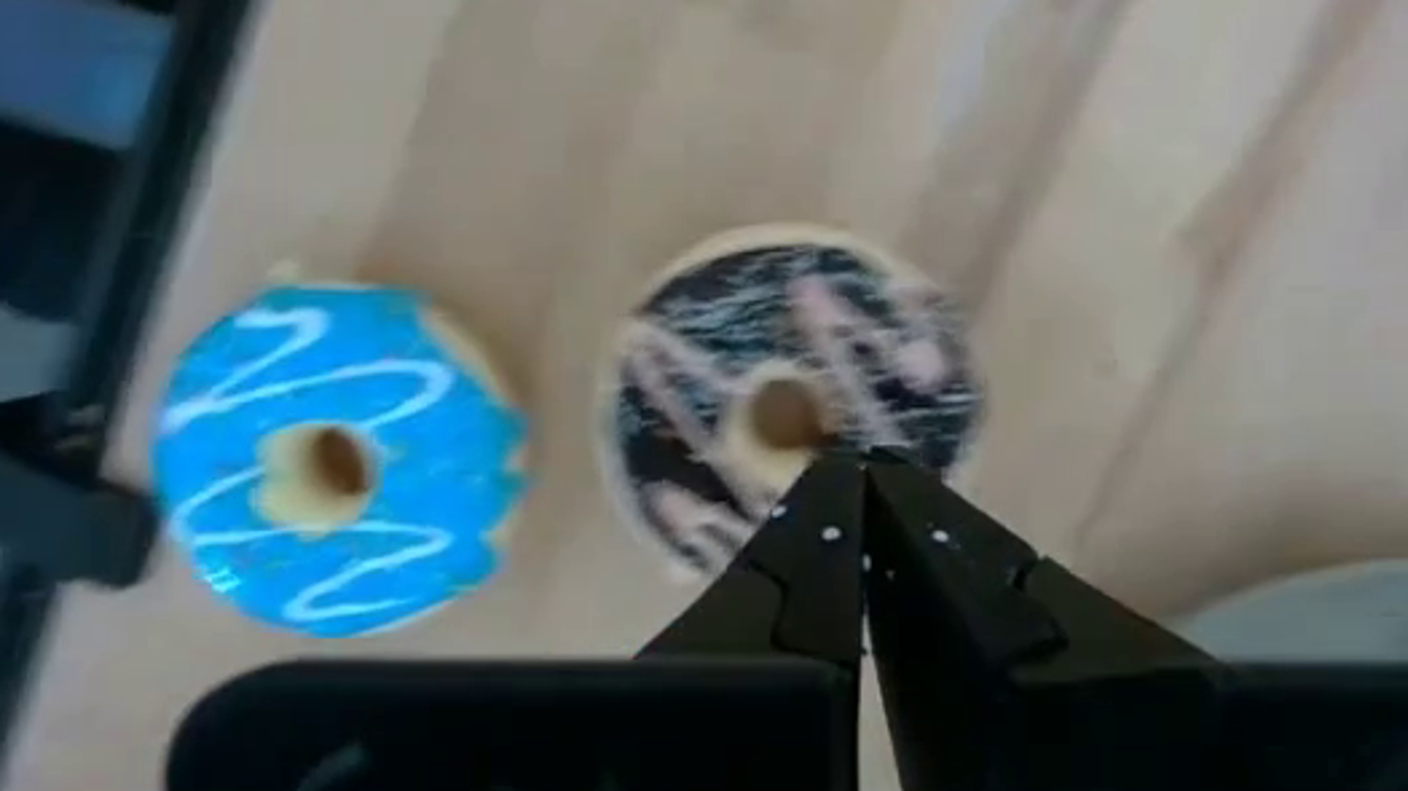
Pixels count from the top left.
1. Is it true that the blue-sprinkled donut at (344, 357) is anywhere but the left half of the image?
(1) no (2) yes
(1)
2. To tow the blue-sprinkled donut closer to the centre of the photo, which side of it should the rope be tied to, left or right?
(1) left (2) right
(2)
